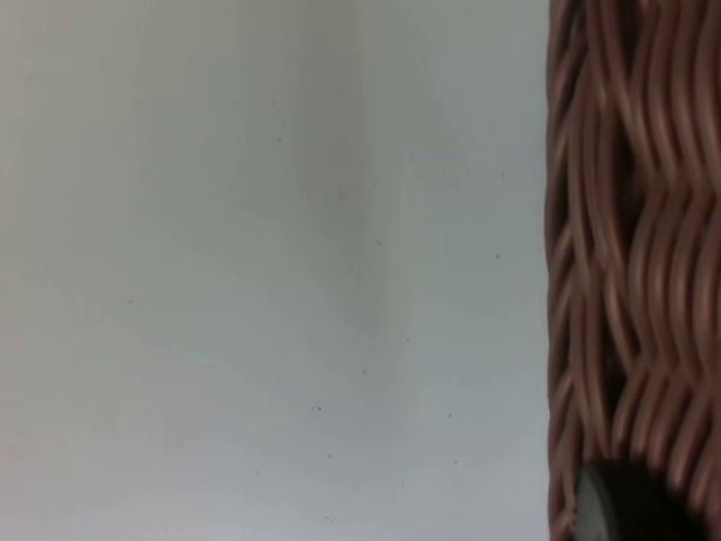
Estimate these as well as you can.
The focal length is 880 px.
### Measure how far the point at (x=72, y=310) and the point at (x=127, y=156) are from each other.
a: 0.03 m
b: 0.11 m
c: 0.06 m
c

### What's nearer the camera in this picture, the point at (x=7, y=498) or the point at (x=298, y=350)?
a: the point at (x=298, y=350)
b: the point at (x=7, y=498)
b

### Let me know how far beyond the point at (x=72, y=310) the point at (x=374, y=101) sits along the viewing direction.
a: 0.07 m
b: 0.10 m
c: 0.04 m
a

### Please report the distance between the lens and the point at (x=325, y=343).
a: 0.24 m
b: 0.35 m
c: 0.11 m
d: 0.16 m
b

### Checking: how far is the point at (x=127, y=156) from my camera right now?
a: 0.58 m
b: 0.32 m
b

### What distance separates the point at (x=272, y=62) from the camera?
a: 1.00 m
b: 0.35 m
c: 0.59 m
b

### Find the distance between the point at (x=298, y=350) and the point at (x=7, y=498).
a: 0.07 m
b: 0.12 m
b

